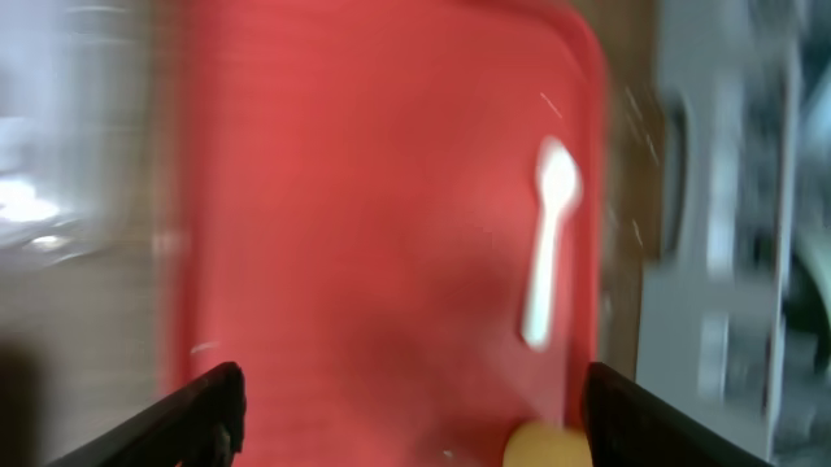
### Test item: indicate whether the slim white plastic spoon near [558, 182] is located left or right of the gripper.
right

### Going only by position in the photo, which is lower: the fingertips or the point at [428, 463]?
the point at [428, 463]

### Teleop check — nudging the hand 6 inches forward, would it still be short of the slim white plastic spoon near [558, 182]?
yep

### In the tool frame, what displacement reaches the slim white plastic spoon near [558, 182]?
right 4.4 inches; down 1.4 inches; forward 9.6 inches

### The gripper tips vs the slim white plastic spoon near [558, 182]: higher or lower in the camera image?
lower

